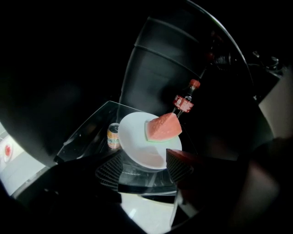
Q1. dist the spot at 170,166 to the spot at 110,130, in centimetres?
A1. 22.5

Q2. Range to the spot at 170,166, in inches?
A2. 2.9

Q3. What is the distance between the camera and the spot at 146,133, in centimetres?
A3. 12.7

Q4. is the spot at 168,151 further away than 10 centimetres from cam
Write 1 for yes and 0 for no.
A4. 0

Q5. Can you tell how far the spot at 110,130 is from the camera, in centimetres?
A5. 23.1

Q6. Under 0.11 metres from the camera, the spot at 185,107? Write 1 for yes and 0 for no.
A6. 0

